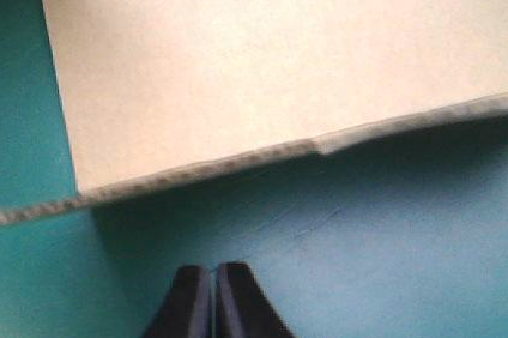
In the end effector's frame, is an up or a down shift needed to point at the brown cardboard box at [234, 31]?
Up
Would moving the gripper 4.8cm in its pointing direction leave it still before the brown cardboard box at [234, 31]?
Yes
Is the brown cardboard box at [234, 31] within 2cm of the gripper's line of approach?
No
